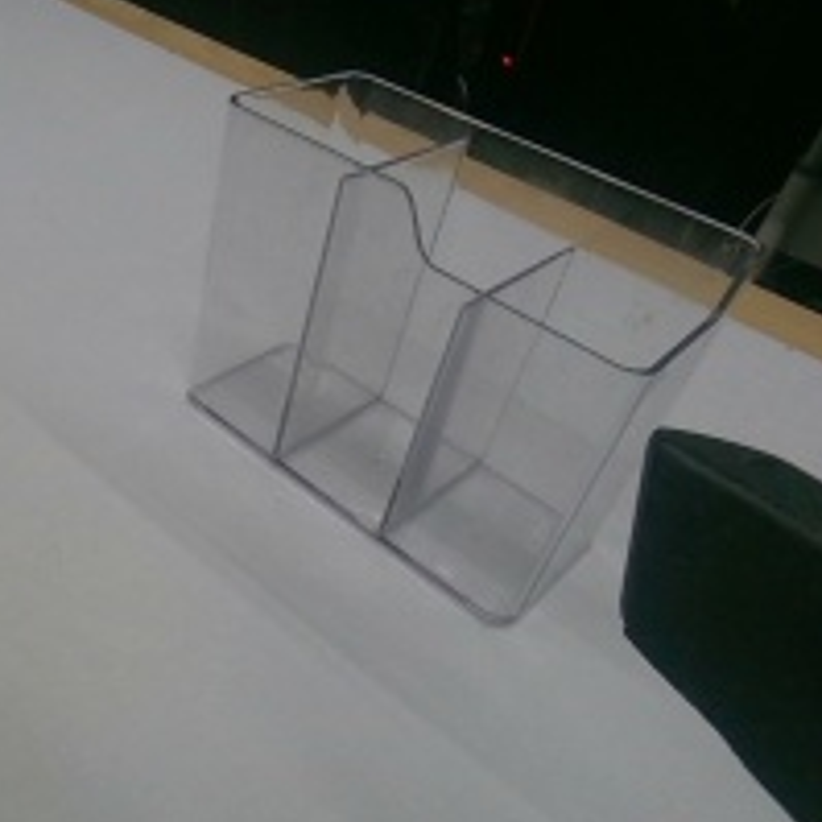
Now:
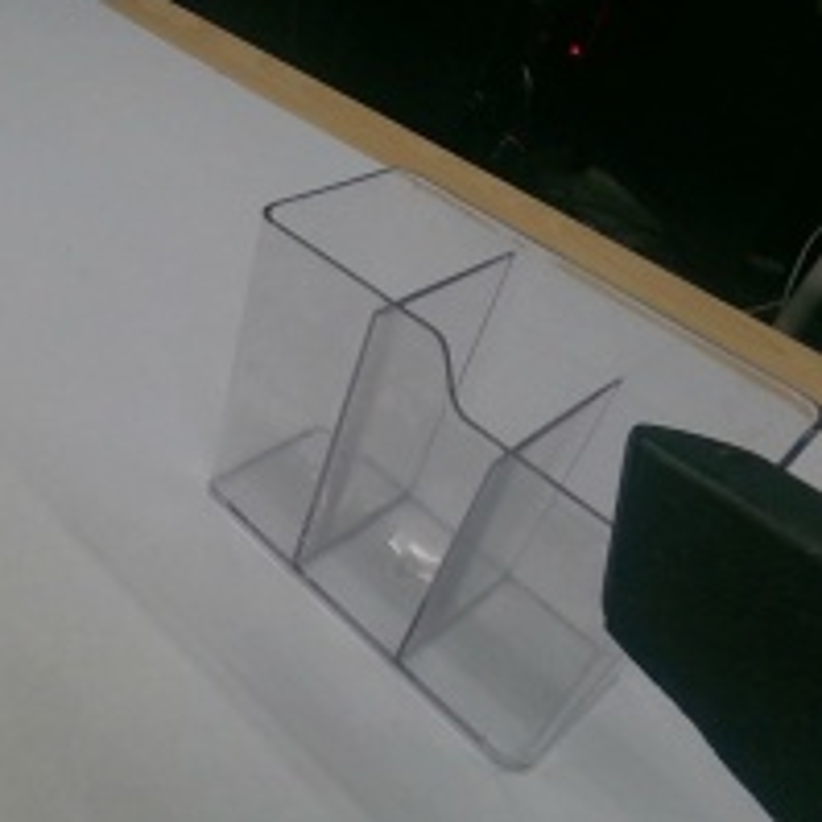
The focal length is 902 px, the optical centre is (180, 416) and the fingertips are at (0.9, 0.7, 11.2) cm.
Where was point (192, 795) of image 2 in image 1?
[192, 660]
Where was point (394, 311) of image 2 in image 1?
[365, 174]
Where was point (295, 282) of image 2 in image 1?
[264, 160]
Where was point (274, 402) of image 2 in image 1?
[243, 323]
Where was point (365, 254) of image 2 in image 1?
[334, 130]
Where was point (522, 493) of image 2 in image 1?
[498, 334]
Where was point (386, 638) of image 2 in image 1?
[367, 517]
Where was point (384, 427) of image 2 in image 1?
[352, 327]
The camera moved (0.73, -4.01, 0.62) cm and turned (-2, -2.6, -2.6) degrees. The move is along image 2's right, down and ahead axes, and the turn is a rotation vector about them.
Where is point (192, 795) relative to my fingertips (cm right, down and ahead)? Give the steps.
Match in image 1: (192, 660)
Lens distortion: small
With the camera's turn undone = (192, 660) rotated by (2, 2.6, 2.6) degrees = (222, 628)
Disparity in y = 628 - 795 = -167 px
Pixels from centre = 628 - 416 = 212 px
Depth = (focal length · move down - pixels from centre · move ahead) / disparity = (902 · (-4.01) - 212 · 0.62) / (-167) = (-3617.02 - 131.44) / (-167) = -3748.46 / (-167) = 22.4 cm
Right of the camera = (x - centre x) · depth / focal length = (192 - 180) · 22.4 / 902 = 0.3 cm
Down from the camera = (y - centre y) · depth / focal length = (795 - 416) · 22.4 / 902 = 9.4 cm
From the fingertips = (right, down, depth) - fingertips = (0.3, 9.4, 22.4) - (0.9, 0.7, 11.2) = (-0.6, 8.7, 11.2) cm
Between the fingers? no
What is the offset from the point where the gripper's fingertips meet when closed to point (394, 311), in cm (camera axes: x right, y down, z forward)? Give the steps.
Match in image 1: (365, 174)
Lens distortion: small
With the camera's turn undone = (365, 174) rotated by (2, 2.6, 2.6) degrees = (422, 147)
Disparity in y = 147 - 311 = -164 px
Pixels from centre = 147 - 416 = -269 px
Depth = (focal length · move down - pixels from centre · move ahead) / disparity = (902 · (-4.01) - (-269) · 0.62) / (-164) = (-3617.02 - (-166.78)) / (-164) = -3450.24 / (-164) = 21.0 cm
Right of the camera = (x - centre x) · depth / focal length = (394 - 180) · 21.0 / 902 = 5.0 cm
Down from the camera = (y - centre y) · depth / focal length = (311 - 416) · 21.0 / 902 = -2.4 cm
From the fingertips = (right, down, depth) - fingertips = (5.0, -2.4, 21.0) - (0.9, 0.7, 11.2) = (4.1, -3.1, 9.8) cm
Between the fingers? no
